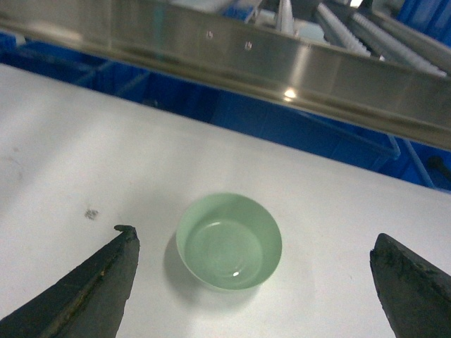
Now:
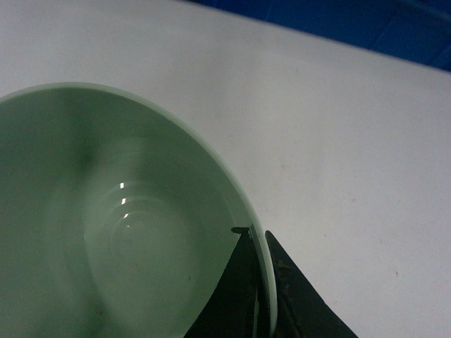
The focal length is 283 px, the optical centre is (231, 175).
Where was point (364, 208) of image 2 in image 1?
[324, 240]
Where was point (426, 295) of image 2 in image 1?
[364, 288]
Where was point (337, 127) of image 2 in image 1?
[305, 198]
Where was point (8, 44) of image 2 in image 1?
[125, 148]
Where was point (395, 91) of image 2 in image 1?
[337, 181]
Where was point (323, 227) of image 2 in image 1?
[302, 249]
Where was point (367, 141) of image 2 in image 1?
[323, 206]
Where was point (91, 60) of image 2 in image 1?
[169, 158]
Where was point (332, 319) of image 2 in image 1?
on the gripper
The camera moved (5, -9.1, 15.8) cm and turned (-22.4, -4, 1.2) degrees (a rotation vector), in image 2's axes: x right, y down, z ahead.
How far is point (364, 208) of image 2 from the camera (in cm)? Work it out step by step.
Match in image 1: (324, 240)
Lens distortion: small
Without the rotation = (324, 240) rotated by (22.4, 4, -1.2) degrees = (346, 126)
Parallax in y = 126 - 208 = -82 px
Pixels from centre = 126 - 175 = -49 px
Depth = (focal length · move down - pixels from centre · move ahead) / parallax = (283 · (-9.1) - (-49) · 15.8) / (-82) = (-2575.3 - (-774.2)) / (-82) = -1801.1 / (-82) = 22.0 cm
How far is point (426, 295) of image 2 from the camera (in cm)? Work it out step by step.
Match in image 1: (364, 288)
Lens distortion: small
Without the rotation = (364, 288) rotated by (22.4, 4, -1.2) degrees = (380, 171)
Parallax in y = 171 - 295 = -124 px
Pixels from centre = 171 - 175 = -4 px
Depth = (focal length · move down - pixels from centre · move ahead) / parallax = (283 · (-9.1) - (-4) · 15.8) / (-124) = (-2575.3 - (-63.2)) / (-124) = -2512.1 / (-124) = 20.3 cm
